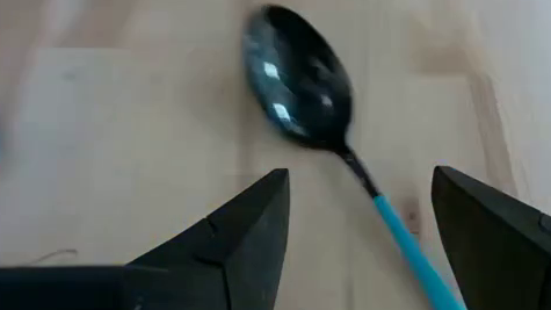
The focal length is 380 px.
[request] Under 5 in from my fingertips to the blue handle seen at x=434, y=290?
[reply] yes
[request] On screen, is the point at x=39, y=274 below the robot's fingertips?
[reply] Yes.
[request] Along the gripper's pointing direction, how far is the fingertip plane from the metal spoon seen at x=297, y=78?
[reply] It's 5.9 cm.
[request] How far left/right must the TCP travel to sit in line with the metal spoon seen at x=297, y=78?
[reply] That's 2.6 cm to the left.
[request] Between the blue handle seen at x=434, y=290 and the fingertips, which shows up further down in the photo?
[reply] The blue handle seen at x=434, y=290 is further down in the photo.
